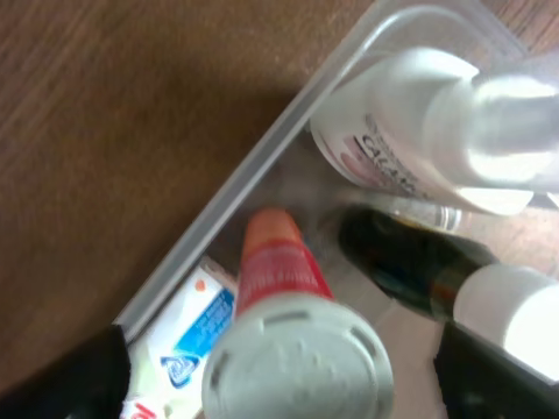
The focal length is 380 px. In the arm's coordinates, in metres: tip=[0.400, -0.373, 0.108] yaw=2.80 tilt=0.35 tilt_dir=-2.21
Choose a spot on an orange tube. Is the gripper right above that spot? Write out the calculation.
Orange tube: at (276, 258)
Spot straight below the gripper: (282, 343)
Error right in the picture: about -0.001 m
Error up in the picture: about 0.020 m
Picture right, in the arm's axes = (cos(yaw), sin(yaw)) = (cos(2.80), sin(2.80)) = (-0.942, 0.335)
Picture up, in the arm's axes = (-sin(yaw), cos(yaw)) = (-0.335, -0.942)
Move = error right * picture right + error up * picture up = -0.001 * (-0.942, 0.335) + 0.020 * (-0.335, -0.942) = (-0.006, -0.019) m
Goal = tip + move = (0.400, -0.373) + (-0.006, -0.019) = (0.394, -0.392) m
Distance to move = sqrt((-0.006)^2 + (-0.019)^2) = 0.01992 m
Lined up (within 0.02 m)? 0.01992 < 0.02, so yes
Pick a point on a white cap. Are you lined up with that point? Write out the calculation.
White cap: at (518, 313)
Spot straight below the gripper: (282, 343)
Error right in the picture: about 0.061 m
Error up in the picture: about 0.007 m
Picture right, in the arm's axes = (cos(yaw), sin(yaw)) = (cos(2.80), sin(2.80)) = (-0.942, 0.335)
Picture up, in the arm's axes = (-sin(yaw), cos(yaw)) = (-0.335, -0.942)
Move = error right * picture right + error up * picture up = 0.061 * (-0.942, 0.335) + 0.007 * (-0.335, -0.942) = (-0.060, 0.014) m
Goal = tip + move = (0.400, -0.373) + (-0.060, 0.014) = (0.340, -0.359) m
Distance to move = sqrt((-0.060)^2 + 0.014^2) = 0.062 m
Lined up (within 0.02 m)? 0.062 >= 0.02, so no
